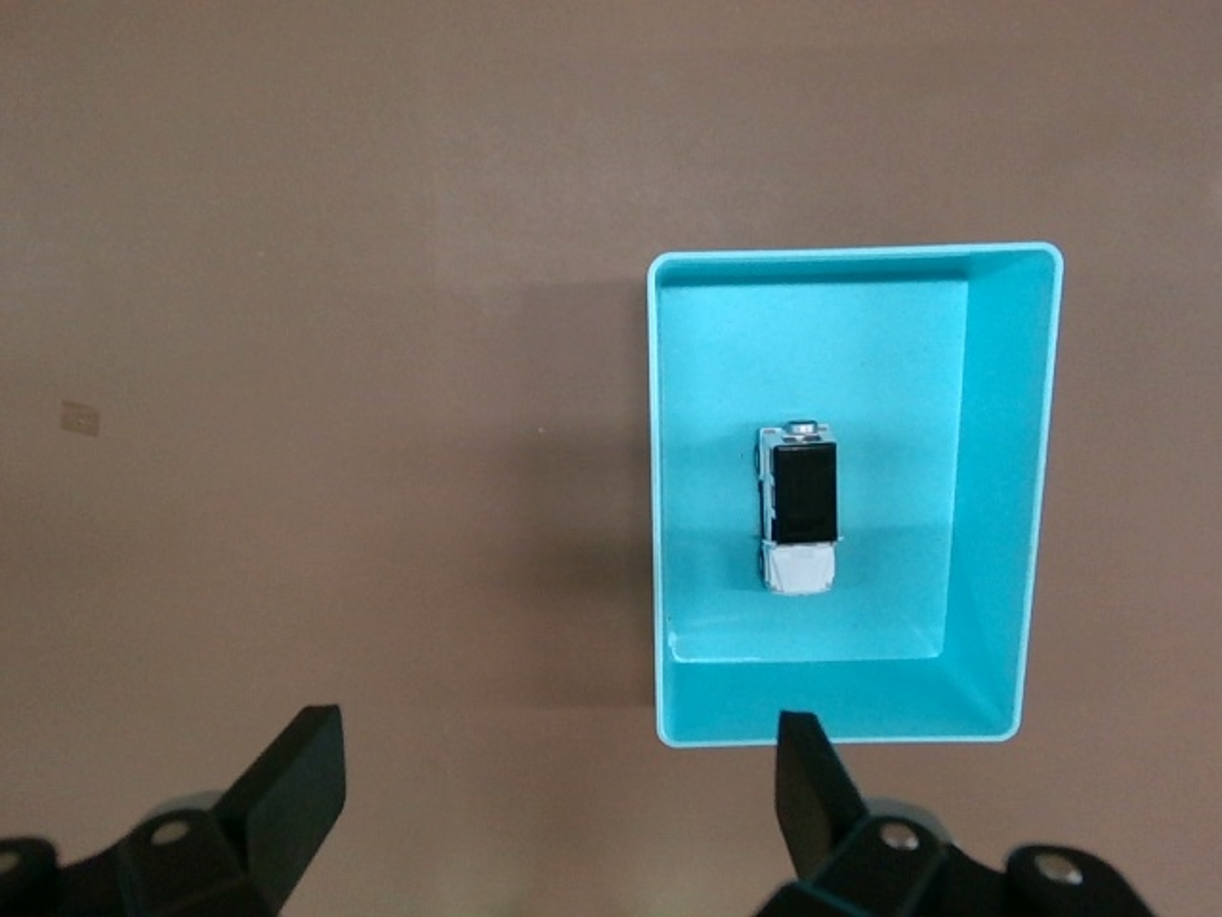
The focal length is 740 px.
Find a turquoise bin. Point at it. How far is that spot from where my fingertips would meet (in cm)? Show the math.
Where the fingertips would meet: at (567, 730), depth ≈ 16.4 cm
Turquoise bin: at (909, 348), depth ≈ 53.4 cm
Ahead = object depth − fingertip depth = 53.4 − 16.4 = 37.0 cm
Right of the fingertips ≈ 22.4 cm
Down from the fingertips ≈ -14.2 cm
Total distance = √(ahead² + right² + down²) = √(37.0² + 22.4² + (-14.2)²) = 45.5 cm
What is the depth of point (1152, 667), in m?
0.58
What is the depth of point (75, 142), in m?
0.52
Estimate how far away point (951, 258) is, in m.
0.46
